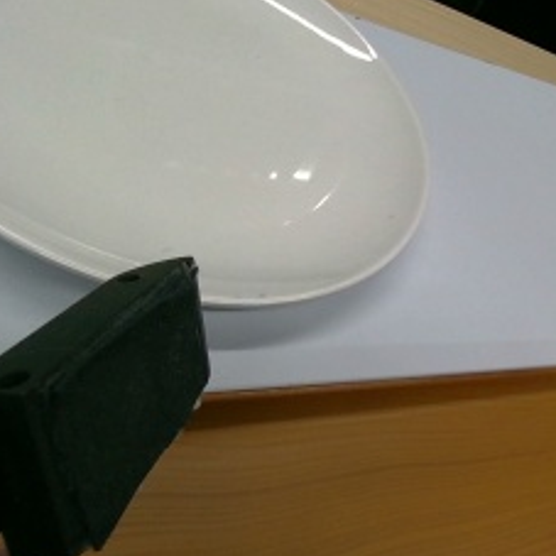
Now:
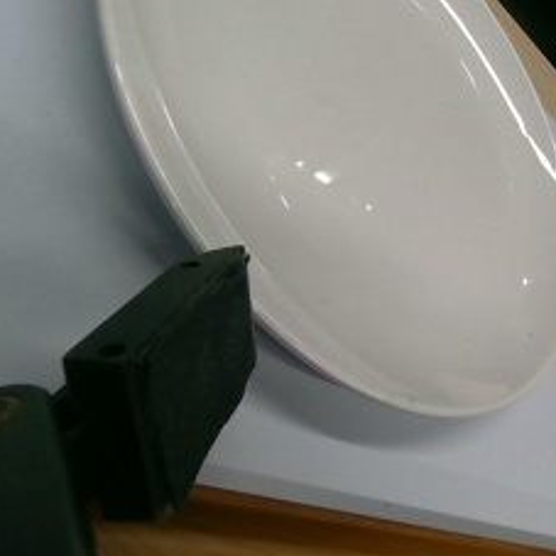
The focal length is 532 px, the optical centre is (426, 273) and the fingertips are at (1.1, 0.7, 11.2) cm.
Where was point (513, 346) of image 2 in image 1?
[374, 229]
